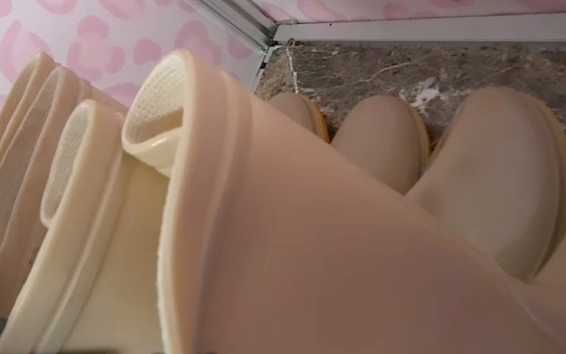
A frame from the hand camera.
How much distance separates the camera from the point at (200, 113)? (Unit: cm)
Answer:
10.6
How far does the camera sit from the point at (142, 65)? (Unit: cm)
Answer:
53.8
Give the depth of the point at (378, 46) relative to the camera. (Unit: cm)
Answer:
46.3
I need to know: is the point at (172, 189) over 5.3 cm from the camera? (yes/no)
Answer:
Yes.
